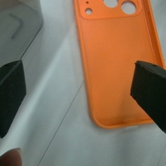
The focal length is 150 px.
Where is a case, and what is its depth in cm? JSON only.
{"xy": [119, 59], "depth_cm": 14.5}
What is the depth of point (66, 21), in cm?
15.4
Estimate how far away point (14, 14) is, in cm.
15.1
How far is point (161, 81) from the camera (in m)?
0.08
